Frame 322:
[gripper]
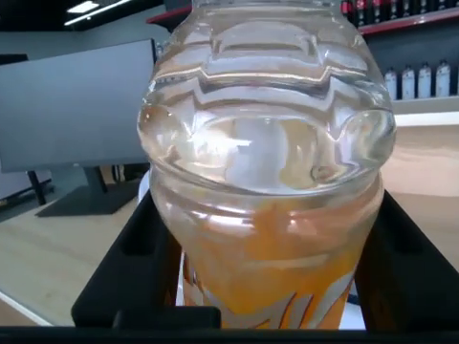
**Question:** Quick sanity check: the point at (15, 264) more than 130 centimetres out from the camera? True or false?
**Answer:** False

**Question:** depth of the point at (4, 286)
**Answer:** Approx. 55.4 centimetres

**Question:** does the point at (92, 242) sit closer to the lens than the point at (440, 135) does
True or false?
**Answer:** False

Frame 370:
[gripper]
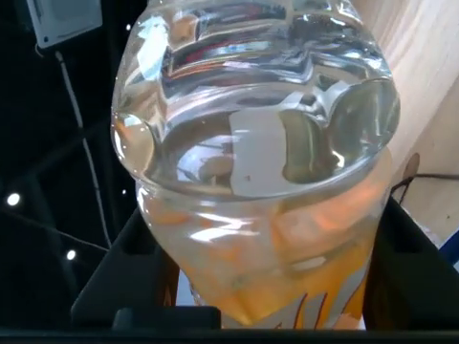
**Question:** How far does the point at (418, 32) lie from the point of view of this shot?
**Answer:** Approx. 37.5 centimetres

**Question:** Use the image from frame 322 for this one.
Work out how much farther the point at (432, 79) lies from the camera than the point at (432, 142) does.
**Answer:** Approx. 125.7 centimetres

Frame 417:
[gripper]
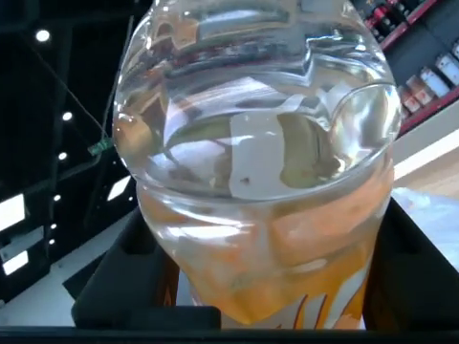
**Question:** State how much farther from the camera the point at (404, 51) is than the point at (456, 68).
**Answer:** Approx. 25.9 centimetres

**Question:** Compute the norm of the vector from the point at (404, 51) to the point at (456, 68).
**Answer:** Approx. 34.2 centimetres

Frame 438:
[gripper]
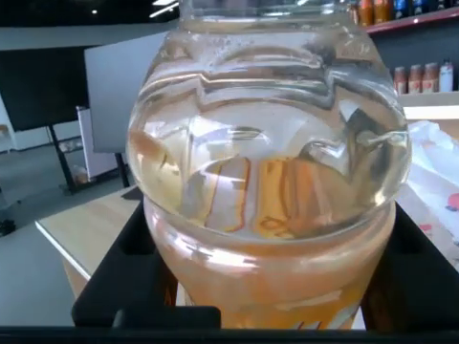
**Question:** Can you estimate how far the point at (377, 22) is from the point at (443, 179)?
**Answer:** Approx. 187.0 centimetres

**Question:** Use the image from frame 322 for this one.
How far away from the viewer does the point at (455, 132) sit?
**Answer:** Approx. 53.0 centimetres

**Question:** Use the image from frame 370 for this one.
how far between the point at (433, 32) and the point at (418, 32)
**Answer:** Approx. 1.7 centimetres

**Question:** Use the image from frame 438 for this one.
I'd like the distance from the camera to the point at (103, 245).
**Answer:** Approx. 62.0 centimetres

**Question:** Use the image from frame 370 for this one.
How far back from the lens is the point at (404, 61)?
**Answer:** Approx. 39.8 centimetres

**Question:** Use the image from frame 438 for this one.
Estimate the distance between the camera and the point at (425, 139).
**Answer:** Approx. 38.1 centimetres

